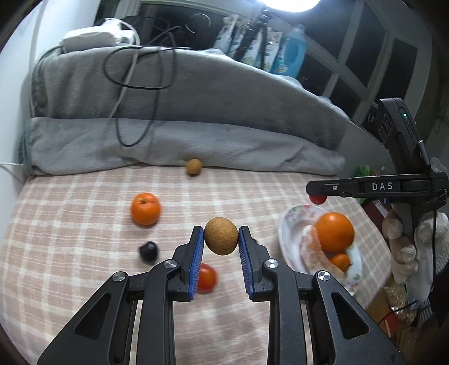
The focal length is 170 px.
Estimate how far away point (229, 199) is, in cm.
28.4
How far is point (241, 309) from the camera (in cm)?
15.7
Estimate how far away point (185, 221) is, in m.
0.230
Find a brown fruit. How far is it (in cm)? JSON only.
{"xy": [220, 231], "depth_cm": 11.2}
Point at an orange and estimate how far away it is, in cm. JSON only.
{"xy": [336, 230], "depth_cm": 21.2}
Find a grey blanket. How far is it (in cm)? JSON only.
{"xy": [223, 143], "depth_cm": 31.4}
